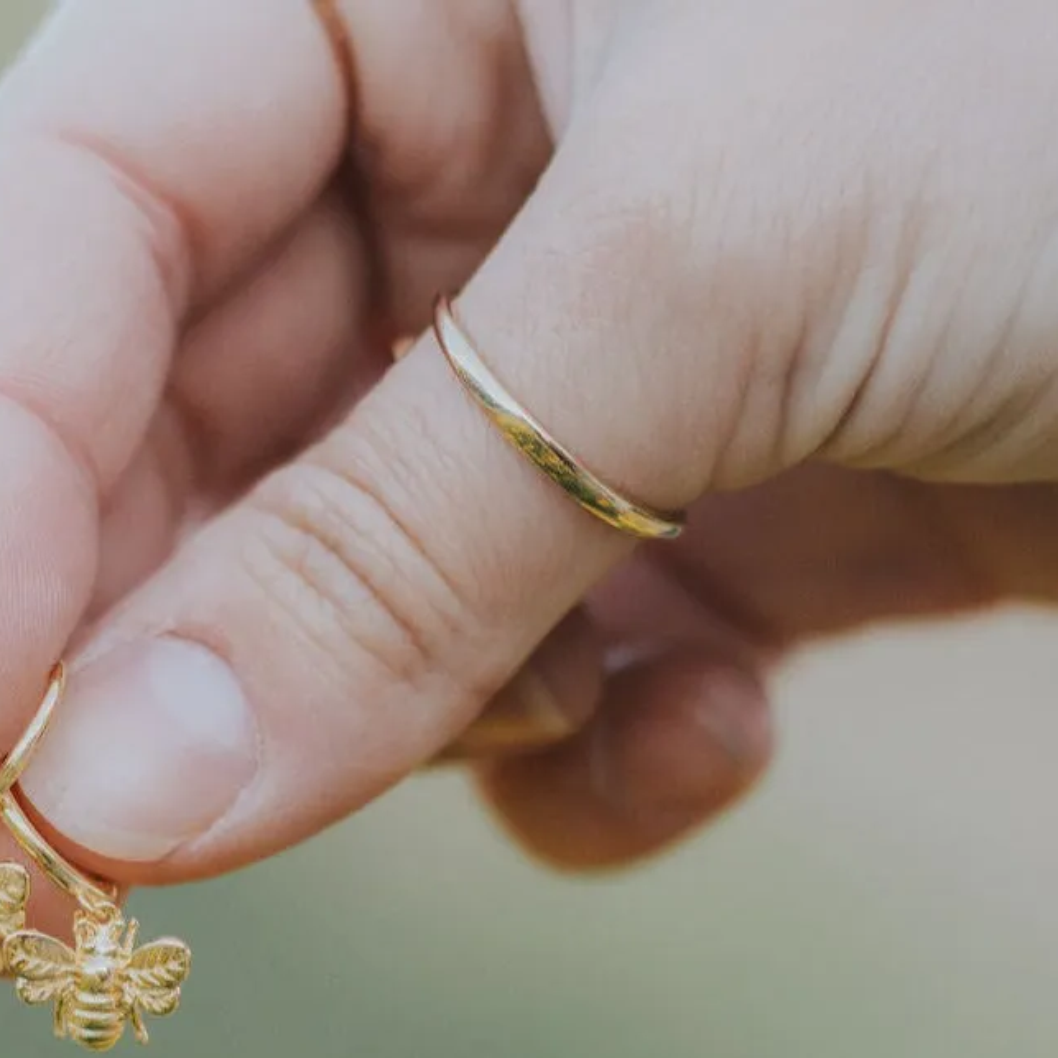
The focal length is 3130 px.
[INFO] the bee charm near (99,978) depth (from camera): 19.6 centimetres
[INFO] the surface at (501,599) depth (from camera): 19.9 centimetres
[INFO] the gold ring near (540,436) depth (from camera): 19.2 centimetres
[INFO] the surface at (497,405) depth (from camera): 19.3 centimetres
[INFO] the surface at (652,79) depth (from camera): 19.1 centimetres
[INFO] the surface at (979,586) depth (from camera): 26.6 centimetres
